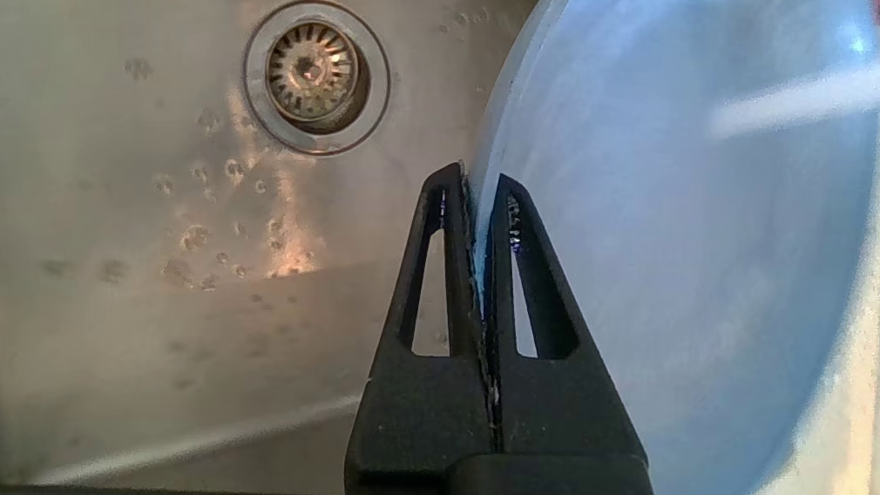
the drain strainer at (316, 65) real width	11.8 centimetres
